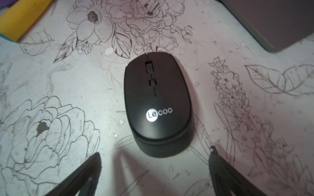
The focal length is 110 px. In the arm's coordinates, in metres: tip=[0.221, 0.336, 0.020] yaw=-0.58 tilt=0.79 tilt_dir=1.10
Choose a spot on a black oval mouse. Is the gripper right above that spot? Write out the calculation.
Black oval mouse: pixel (157, 101)
Spot straight below the gripper: (154, 158)
Gap right in the picture ≈ 0.004 m
Gap up in the picture ≈ 0.043 m
Picture right, in the arm's axes = (cos(yaw), sin(yaw)) = (cos(-0.58), sin(-0.58)) = (0.836, -0.548)
Picture up, in the arm's axes = (-sin(yaw), cos(yaw)) = (0.548, 0.836)
Move = gap right × picture right + gap up × picture up = 0.004 × (0.836, -0.548) + 0.043 × (0.548, 0.836) = (0.027, 0.034) m
New position = tip + move = (0.221, 0.336) + (0.027, 0.034) = (0.248, 0.370) m
Length of the move = √(0.027² + 0.034²) = 0.043 m
Lined up (within 0.02 m)? 0.043 ≥ 0.02, so no
